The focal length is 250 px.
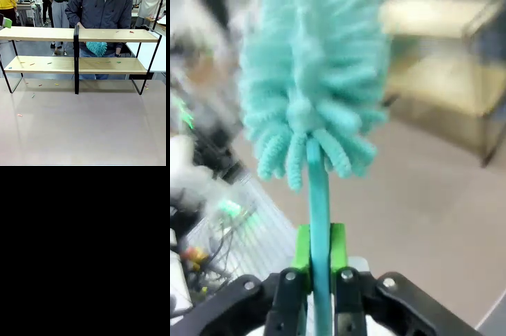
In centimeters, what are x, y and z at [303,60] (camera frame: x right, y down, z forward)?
(-1.4, -4.5, 9.8)

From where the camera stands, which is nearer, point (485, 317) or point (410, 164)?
point (485, 317)

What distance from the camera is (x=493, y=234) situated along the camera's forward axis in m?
0.46

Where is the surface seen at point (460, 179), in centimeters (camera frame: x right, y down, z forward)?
(29.9, 2.7, 56.6)

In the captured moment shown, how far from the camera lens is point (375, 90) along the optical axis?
0.367 ft

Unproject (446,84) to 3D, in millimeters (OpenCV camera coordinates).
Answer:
(263, -199, 546)

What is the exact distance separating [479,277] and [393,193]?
299 millimetres

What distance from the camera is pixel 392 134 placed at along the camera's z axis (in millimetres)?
747

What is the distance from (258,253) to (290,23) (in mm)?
892

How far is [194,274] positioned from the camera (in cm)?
89.0

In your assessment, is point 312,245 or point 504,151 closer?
point 312,245

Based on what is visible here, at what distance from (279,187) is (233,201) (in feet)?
1.08

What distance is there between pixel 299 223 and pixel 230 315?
0.62 meters

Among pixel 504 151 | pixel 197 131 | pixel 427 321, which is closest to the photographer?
pixel 427 321

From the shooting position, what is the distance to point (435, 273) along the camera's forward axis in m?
0.47

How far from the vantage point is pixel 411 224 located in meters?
0.56

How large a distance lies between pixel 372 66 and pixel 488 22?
1.299 feet

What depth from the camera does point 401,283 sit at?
0.09 metres

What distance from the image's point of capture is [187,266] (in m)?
0.89

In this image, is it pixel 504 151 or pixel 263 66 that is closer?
pixel 263 66

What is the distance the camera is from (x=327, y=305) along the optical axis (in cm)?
11.4

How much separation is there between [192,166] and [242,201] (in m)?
0.29

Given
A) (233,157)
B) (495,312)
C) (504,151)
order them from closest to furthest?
(495,312) → (504,151) → (233,157)
